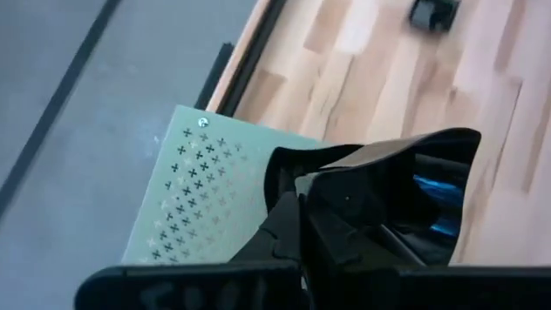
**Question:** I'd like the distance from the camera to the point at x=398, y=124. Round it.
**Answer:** ~39 cm

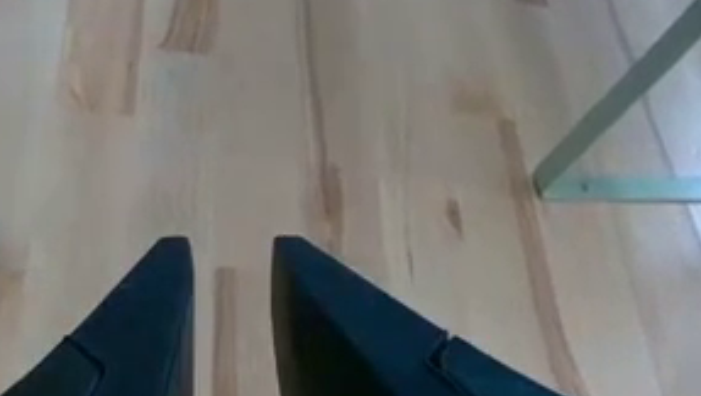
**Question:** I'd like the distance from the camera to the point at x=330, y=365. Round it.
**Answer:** ~8 cm

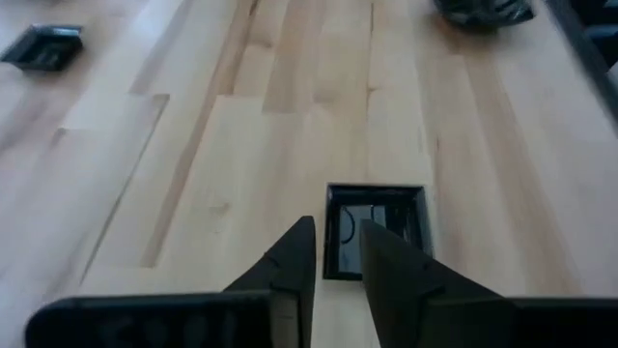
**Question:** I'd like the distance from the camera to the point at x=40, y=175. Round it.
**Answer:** ~24 cm

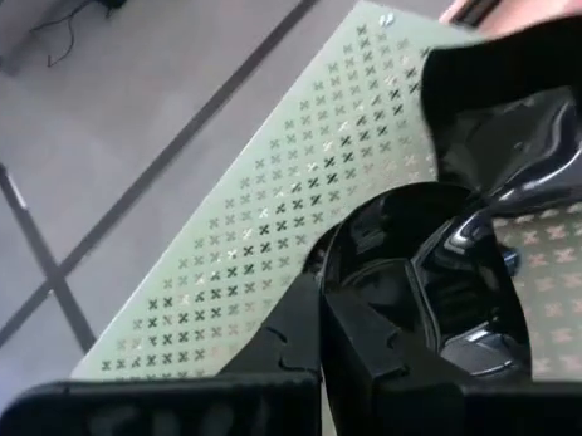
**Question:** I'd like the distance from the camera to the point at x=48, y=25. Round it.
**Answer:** ~253 cm

